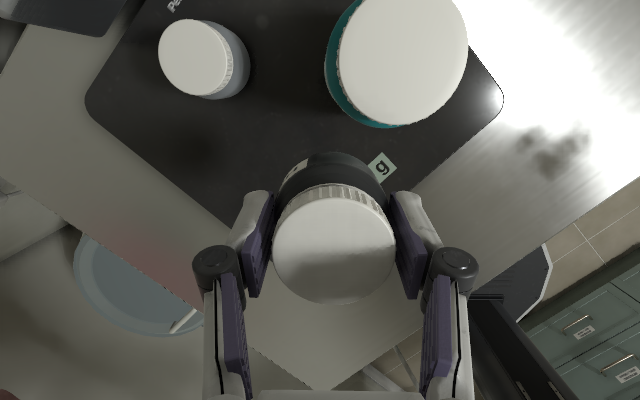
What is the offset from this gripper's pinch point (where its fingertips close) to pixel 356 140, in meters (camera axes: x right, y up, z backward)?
(0.031, 0.072, -0.162)

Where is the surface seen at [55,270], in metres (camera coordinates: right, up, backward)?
(-0.718, -0.191, -0.800)

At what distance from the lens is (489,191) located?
342 mm

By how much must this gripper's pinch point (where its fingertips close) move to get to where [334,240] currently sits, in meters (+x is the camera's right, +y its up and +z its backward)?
(0.000, -0.003, 0.027)

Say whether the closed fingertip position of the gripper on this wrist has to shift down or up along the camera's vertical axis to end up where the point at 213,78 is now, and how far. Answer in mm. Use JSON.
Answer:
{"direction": "up", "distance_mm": 104}

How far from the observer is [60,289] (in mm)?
778

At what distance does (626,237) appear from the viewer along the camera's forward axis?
4.328ft

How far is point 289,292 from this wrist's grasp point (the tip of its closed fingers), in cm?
28.8

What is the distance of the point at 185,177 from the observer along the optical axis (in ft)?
1.026

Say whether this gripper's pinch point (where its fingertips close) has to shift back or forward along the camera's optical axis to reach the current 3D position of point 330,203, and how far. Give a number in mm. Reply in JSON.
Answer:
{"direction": "back", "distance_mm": 32}

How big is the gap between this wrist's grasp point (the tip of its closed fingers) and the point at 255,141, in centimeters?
19.1

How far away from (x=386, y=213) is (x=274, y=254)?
54 mm

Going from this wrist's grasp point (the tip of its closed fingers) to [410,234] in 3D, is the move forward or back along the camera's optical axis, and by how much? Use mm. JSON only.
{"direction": "back", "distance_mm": 24}

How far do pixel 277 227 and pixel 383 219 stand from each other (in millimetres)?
40

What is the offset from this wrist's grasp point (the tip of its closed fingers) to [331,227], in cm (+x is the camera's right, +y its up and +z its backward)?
(-0.1, 0.2, 2.9)

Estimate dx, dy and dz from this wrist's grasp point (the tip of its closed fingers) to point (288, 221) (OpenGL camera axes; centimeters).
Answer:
(-1.7, 0.5, 3.0)

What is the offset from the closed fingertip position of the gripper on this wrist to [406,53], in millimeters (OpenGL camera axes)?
(42, 92, -25)

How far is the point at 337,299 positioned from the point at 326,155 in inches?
2.66

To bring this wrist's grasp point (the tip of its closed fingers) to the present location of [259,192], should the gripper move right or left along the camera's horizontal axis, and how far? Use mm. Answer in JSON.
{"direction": "left", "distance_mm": 33}

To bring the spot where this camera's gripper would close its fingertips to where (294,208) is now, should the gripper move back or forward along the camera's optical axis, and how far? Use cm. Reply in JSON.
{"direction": "back", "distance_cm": 2.9}
